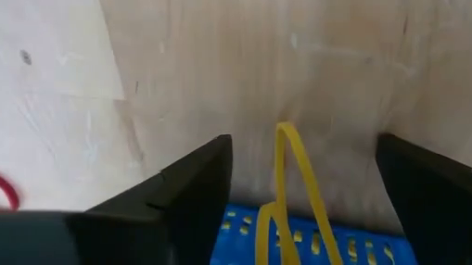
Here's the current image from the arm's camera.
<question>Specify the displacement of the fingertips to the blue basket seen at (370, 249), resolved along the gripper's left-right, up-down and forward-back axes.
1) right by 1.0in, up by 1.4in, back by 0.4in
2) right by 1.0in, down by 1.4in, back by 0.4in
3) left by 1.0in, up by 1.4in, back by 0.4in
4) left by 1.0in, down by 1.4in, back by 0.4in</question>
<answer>2)</answer>
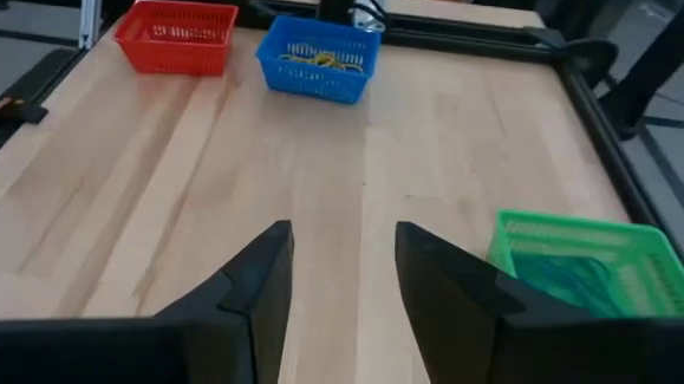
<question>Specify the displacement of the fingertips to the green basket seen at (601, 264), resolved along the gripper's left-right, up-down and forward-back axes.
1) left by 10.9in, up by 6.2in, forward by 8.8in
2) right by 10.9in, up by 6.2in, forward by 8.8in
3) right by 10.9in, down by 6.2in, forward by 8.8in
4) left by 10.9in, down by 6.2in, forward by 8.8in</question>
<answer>3)</answer>
